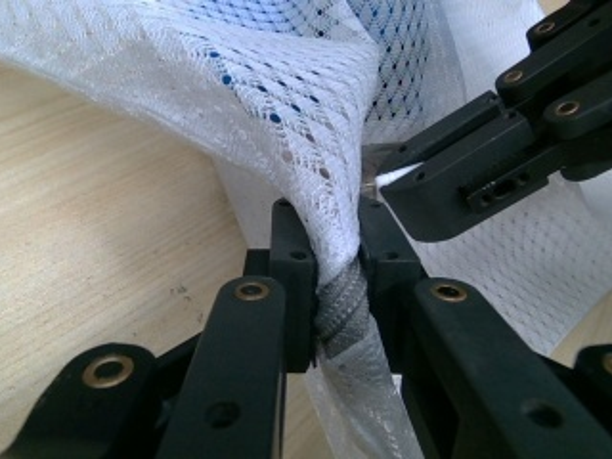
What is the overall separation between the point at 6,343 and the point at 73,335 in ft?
0.06

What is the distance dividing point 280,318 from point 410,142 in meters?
0.06

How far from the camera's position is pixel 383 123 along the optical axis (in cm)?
18.1

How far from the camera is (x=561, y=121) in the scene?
92mm

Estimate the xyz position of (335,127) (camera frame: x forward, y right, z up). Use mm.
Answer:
(103, 7, 25)

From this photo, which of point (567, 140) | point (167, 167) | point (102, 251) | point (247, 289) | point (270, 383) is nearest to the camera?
point (270, 383)

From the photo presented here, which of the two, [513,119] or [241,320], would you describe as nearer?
[241,320]

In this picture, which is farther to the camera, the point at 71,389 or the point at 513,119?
the point at 513,119

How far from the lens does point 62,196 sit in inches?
5.54

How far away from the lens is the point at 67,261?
0.13m

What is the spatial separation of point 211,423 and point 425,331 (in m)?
0.04

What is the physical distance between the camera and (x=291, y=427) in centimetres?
12.5

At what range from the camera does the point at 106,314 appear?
0.13m

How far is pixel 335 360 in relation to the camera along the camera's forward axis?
89 mm

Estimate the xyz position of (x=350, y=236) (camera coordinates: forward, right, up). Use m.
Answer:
(0.091, 0.010, -0.001)

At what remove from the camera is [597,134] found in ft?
0.31

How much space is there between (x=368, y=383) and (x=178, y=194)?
0.10m

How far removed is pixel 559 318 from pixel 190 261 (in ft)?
0.54

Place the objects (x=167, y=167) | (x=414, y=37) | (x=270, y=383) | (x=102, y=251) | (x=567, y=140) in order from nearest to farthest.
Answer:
(x=270, y=383), (x=567, y=140), (x=102, y=251), (x=167, y=167), (x=414, y=37)

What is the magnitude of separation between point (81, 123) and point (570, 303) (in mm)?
227

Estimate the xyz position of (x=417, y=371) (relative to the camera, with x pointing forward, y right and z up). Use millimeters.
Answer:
(74, 20, -25)

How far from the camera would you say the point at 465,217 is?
0.11m

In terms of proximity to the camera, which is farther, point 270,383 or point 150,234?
point 150,234
